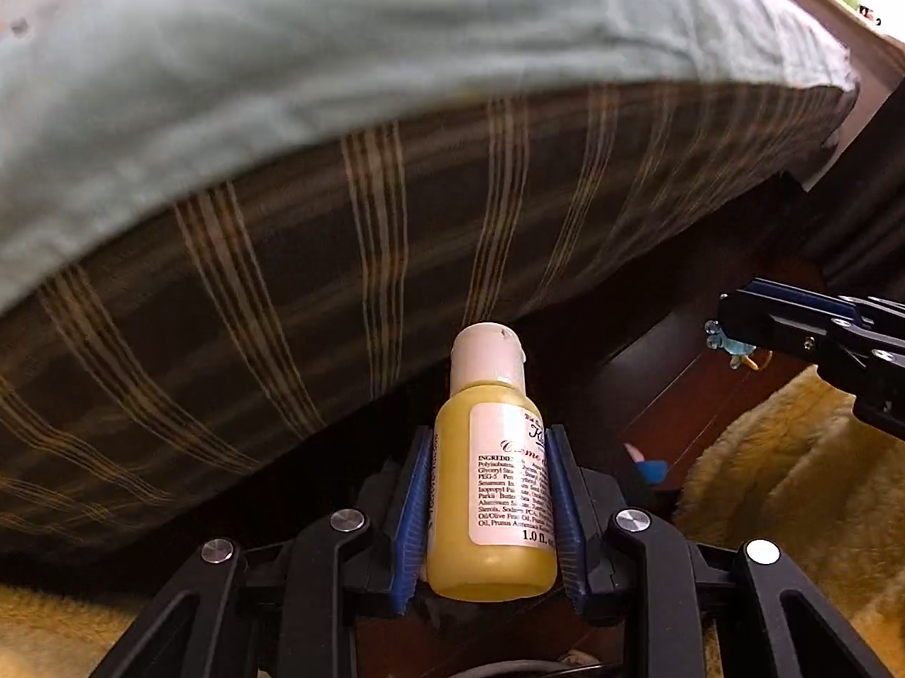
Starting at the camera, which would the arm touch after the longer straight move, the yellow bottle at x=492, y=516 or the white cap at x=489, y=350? the white cap
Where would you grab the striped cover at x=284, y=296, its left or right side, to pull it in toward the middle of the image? right
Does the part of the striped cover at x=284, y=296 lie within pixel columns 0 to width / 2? yes
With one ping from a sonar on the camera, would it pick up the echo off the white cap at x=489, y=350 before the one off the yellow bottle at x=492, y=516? no
